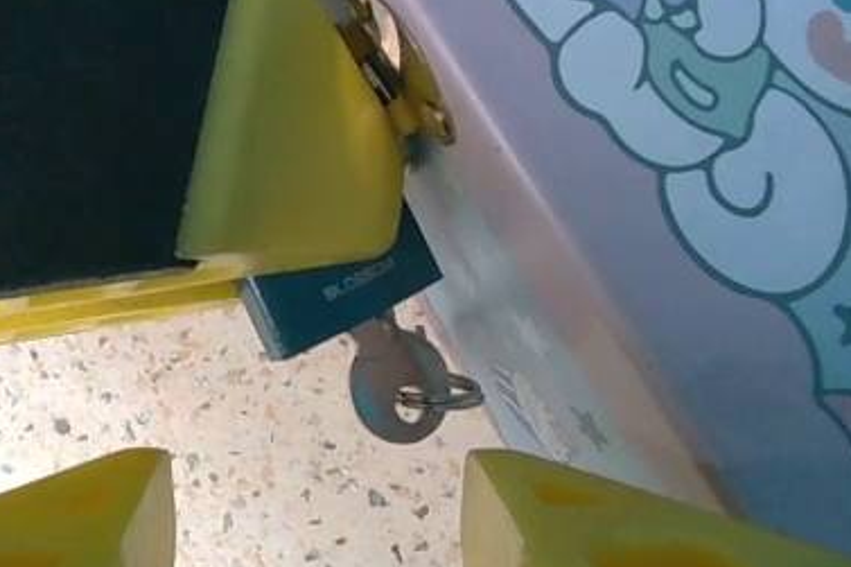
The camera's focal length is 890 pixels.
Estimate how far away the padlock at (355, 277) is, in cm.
11.4
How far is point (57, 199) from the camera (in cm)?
7.3
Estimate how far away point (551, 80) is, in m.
0.088
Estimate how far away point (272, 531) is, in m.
0.190
